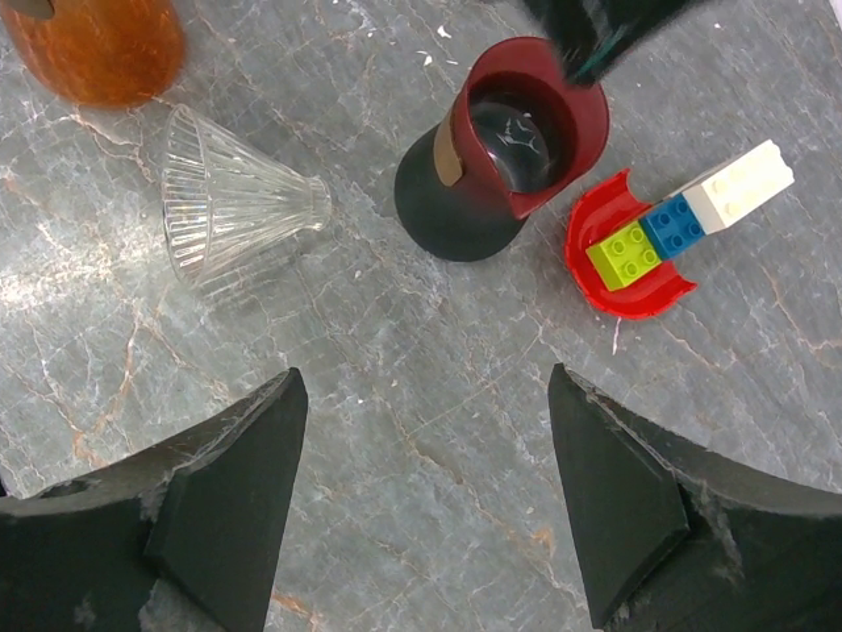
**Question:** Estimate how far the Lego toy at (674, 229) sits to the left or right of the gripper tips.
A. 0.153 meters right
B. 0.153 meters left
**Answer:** A

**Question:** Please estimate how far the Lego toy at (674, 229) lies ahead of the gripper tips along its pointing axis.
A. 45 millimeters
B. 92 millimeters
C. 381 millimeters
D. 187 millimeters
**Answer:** D

